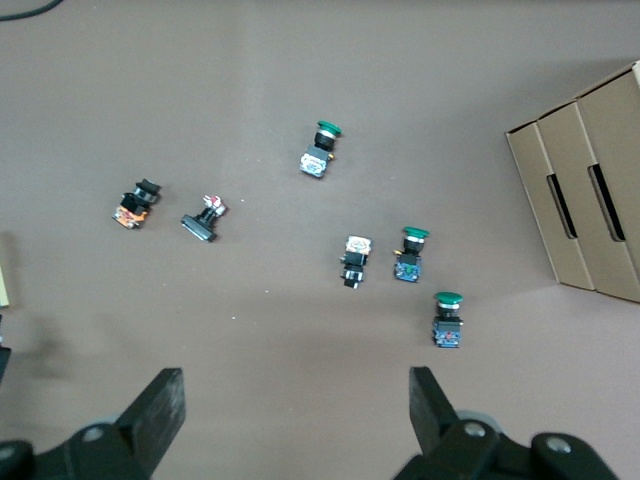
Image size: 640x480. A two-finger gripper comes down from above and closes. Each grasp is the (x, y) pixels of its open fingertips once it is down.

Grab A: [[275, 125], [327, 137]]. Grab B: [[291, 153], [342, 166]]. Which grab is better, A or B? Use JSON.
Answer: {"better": "B", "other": "finger_hits_object"}

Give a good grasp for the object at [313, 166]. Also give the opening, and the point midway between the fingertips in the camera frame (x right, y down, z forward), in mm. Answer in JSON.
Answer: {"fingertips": [[305, 143], [338, 158]], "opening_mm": 54, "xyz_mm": [-1, -134, 574]}

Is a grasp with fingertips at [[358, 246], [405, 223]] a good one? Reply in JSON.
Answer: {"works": false, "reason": "finger_hits_object"}

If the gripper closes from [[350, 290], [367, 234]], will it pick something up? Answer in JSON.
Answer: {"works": true}

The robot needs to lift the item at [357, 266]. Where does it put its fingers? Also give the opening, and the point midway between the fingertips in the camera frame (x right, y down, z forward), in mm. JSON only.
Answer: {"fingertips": [[337, 258], [372, 264]], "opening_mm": 52, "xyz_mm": [48, 30, 580]}

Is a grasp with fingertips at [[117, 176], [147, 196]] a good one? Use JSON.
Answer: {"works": false, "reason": "finger_hits_object"}

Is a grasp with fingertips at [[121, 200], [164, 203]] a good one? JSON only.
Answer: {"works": true}

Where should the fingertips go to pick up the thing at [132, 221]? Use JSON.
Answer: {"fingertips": [[114, 201], [167, 206]]}

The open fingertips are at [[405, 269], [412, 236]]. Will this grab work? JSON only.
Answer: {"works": false, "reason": "too_narrow"}

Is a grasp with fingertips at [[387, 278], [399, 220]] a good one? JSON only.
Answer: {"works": false, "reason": "slips"}

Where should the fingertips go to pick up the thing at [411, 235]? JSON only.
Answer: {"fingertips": [[392, 249], [425, 256]]}

